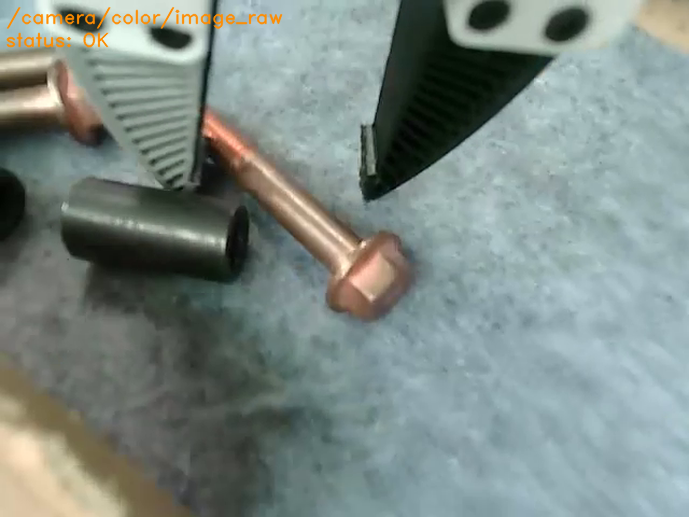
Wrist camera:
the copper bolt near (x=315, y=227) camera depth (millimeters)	111
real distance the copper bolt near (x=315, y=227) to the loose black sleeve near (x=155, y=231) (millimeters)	34
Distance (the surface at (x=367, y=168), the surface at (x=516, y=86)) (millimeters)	37
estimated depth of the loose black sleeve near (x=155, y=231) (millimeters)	98
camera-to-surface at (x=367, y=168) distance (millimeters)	114
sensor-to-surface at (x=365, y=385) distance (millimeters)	102
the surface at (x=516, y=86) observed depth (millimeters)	89
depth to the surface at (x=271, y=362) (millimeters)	102
